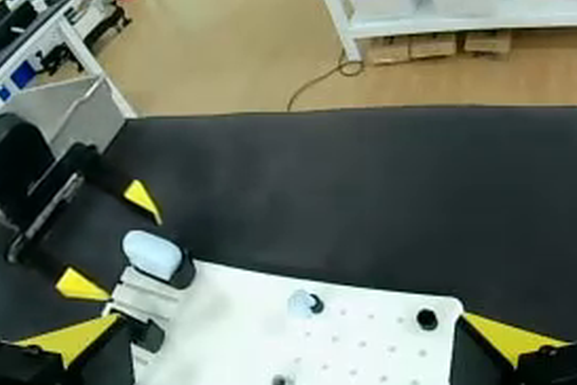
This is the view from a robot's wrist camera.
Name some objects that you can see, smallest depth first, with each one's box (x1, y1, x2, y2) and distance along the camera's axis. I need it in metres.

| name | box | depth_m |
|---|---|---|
| light blue plastic piece | [123, 231, 184, 281] | 0.322 |
| brown cardboard box | [465, 30, 511, 55] | 1.551 |
| brown cardboard box | [410, 32, 459, 59] | 1.640 |

